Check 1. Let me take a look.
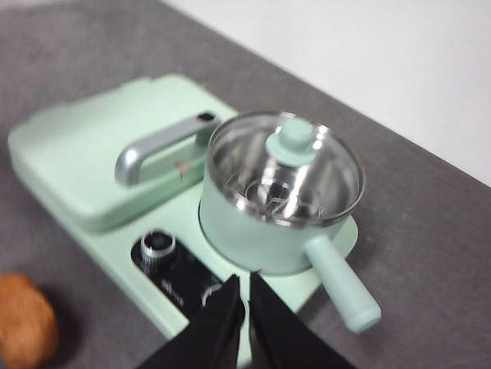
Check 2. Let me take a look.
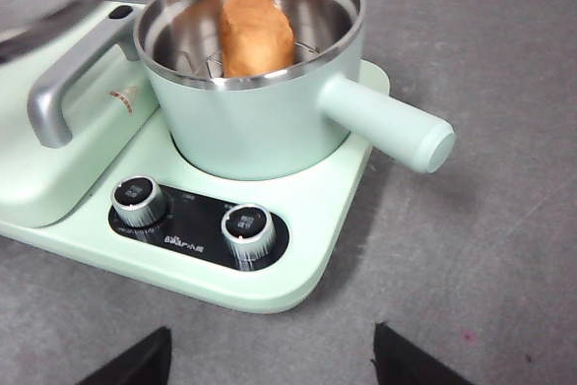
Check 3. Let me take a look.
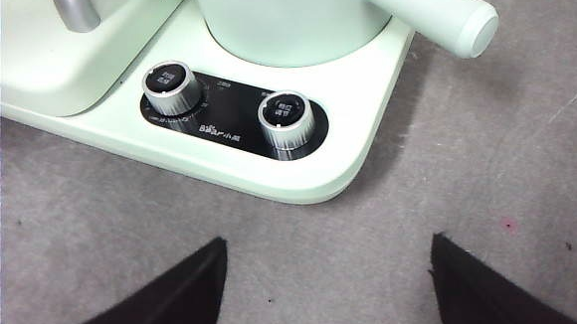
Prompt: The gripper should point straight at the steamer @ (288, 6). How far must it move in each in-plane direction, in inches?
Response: 0.9 in left and 2.0 in up

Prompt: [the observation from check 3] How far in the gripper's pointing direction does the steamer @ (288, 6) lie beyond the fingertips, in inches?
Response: ~7.2 in

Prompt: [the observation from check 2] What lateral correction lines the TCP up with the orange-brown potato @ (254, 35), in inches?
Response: 0.4 in left

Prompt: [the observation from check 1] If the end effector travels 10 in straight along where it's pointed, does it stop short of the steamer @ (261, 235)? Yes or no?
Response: No

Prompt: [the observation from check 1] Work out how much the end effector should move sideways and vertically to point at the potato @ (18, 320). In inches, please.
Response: 7.5 in left and 5.5 in down

